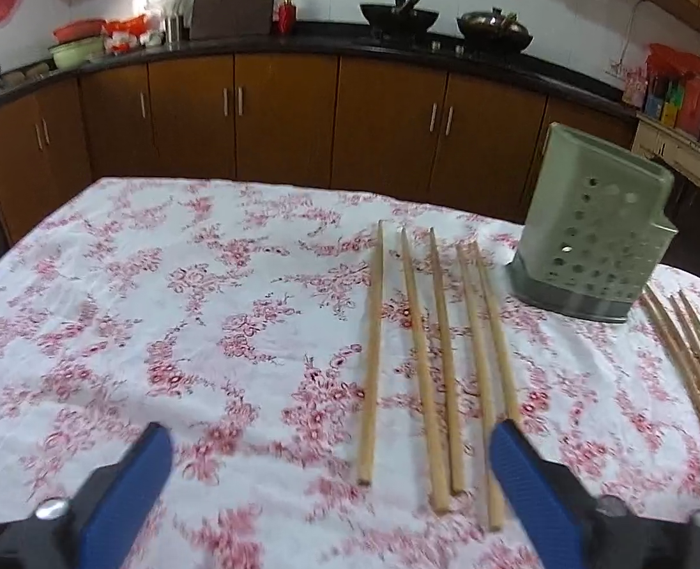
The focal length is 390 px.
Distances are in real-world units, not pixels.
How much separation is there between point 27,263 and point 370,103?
4.057 feet

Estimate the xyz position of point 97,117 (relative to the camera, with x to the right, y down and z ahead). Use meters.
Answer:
(-1.081, -0.759, 1.341)

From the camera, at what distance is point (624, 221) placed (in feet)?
0.801

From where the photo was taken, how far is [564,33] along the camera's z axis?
1421mm

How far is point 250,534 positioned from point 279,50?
1420mm

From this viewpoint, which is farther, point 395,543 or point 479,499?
point 479,499

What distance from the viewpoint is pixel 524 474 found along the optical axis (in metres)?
0.089

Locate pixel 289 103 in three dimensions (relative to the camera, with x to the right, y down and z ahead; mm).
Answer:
(-211, -659, 1309)

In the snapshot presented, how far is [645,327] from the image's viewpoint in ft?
1.004

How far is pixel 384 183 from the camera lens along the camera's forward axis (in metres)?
1.470

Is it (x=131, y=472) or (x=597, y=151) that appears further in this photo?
(x=597, y=151)

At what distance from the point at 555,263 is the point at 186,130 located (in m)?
1.492

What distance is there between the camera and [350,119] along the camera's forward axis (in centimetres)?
133.2

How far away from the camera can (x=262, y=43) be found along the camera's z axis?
4.017ft

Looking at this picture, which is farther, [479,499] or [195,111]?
[195,111]

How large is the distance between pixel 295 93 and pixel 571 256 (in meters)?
1.263

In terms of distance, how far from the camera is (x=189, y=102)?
1.312 m
